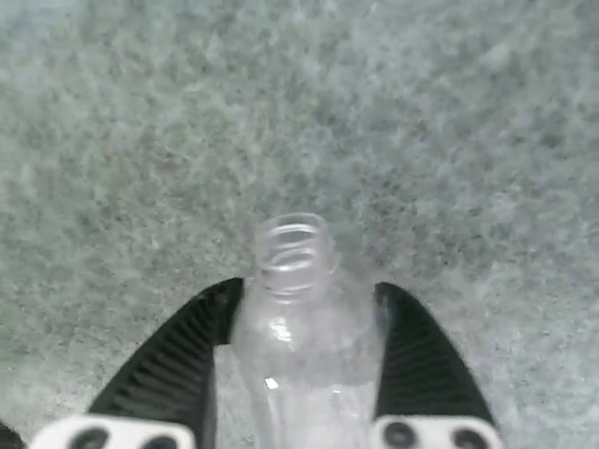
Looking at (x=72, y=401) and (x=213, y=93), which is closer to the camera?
(x=213, y=93)

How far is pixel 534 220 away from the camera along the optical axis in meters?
0.115

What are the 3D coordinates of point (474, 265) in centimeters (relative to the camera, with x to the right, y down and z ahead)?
(4.8, 1.2, 12.3)

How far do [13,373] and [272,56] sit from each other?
144 mm

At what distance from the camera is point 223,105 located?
0.350 ft

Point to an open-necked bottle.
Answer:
(298, 349)

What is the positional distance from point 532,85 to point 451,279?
0.056m

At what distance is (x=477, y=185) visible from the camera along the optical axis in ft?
0.368

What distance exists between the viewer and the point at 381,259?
124 millimetres

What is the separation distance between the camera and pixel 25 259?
13.0 centimetres

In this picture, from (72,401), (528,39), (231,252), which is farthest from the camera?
(72,401)

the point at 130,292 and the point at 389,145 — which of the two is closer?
the point at 389,145

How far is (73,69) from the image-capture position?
0.105 m

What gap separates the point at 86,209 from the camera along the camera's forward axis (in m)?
0.122

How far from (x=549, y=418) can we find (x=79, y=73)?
18.0cm

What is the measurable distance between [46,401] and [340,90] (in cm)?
15.2

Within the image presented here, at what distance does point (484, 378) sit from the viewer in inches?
5.56

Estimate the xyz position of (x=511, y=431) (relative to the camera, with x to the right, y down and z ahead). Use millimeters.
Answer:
(72, 73, 151)
